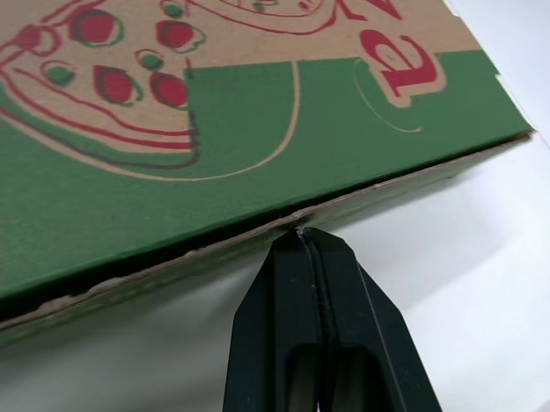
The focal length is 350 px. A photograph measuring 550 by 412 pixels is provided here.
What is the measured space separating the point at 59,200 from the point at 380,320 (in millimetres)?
64

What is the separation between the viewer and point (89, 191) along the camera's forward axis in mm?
67

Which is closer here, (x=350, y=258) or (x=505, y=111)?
(x=350, y=258)

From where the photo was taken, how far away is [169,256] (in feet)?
0.24

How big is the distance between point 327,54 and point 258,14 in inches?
0.94

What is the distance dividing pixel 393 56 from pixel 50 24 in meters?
0.10

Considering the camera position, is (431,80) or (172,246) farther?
(431,80)

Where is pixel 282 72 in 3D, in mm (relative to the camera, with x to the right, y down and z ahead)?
(2, -37, 96)

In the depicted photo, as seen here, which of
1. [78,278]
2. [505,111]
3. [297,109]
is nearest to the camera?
[78,278]

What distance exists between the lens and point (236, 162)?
79mm

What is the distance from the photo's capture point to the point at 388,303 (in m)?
0.07

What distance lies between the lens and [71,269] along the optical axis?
0.06m

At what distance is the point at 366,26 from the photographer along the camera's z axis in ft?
0.39

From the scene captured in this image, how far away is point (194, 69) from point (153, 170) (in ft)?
0.10

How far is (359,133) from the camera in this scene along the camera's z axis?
0.10 metres

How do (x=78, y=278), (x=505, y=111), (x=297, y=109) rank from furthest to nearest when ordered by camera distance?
1. (x=505, y=111)
2. (x=297, y=109)
3. (x=78, y=278)

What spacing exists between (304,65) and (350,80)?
0.051ft

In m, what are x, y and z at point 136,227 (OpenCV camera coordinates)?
(-0.027, 0.004, 0.066)

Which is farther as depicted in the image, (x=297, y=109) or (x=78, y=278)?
(x=297, y=109)

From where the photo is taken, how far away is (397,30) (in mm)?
126

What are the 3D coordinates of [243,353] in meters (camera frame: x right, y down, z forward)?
(-0.006, 0.026, 0.060)

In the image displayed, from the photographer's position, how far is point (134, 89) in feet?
0.26

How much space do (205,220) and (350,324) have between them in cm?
3.4
